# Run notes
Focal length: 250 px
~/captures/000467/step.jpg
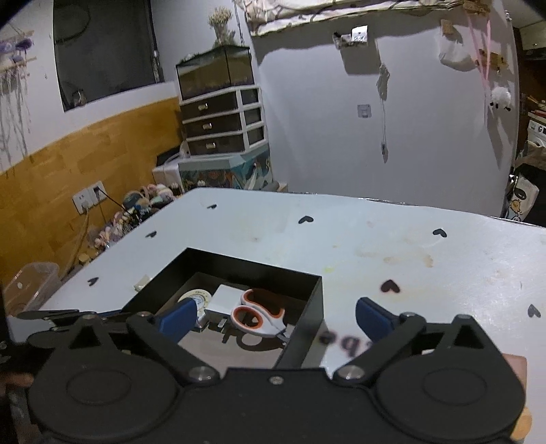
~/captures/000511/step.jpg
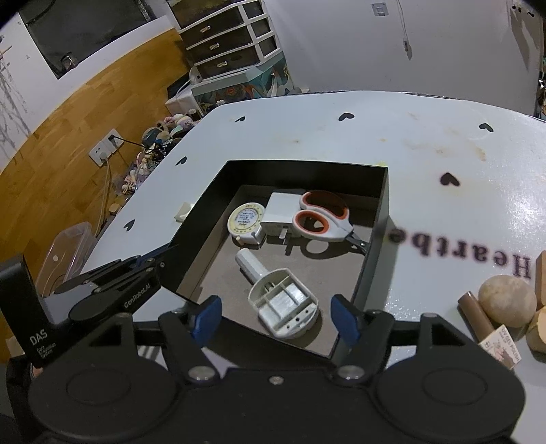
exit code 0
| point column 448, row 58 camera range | 611 millimeters. |
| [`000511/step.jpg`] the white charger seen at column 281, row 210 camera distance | 281 millimeters. |
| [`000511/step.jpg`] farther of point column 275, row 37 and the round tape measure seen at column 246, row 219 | Point column 275, row 37. |
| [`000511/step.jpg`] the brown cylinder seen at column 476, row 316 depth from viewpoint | 158 millimeters. |
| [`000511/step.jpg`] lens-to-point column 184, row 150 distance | 550 millimeters. |
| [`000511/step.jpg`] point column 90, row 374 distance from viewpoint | 44 millimeters. |
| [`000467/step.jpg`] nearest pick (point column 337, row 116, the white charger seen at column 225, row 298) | The white charger seen at column 225, row 298. |
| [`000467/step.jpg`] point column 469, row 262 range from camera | 313 millimeters. |
